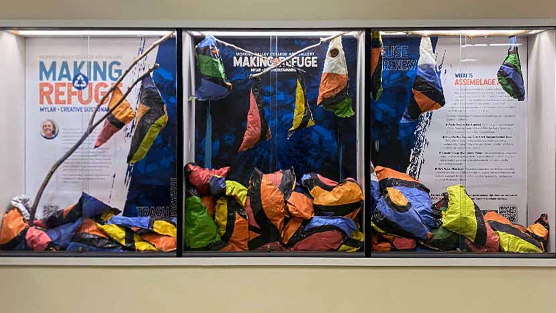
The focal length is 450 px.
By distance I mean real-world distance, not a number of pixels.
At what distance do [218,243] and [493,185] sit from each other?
1887 mm

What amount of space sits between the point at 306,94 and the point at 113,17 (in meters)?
1.36

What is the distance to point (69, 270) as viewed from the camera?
287 centimetres

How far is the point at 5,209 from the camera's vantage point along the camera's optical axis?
2946mm

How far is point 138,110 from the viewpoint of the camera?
119 inches

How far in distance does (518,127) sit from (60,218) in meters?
3.14

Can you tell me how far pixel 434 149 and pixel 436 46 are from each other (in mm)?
702

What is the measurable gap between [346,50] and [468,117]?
935mm

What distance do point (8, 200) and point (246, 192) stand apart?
1.58m

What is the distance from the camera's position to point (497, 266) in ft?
9.35

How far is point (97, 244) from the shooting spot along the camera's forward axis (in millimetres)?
2931

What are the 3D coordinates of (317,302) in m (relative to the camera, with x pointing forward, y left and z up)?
(2.86, -0.25, -0.93)

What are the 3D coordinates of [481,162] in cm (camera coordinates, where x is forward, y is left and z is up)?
(302, -136, -4)

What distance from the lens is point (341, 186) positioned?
9.85 ft

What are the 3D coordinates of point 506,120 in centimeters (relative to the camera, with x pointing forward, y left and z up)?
(303, -154, 24)

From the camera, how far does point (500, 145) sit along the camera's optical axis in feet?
9.93

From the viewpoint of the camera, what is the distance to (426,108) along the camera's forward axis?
3.10m

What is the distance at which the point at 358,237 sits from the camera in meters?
2.95
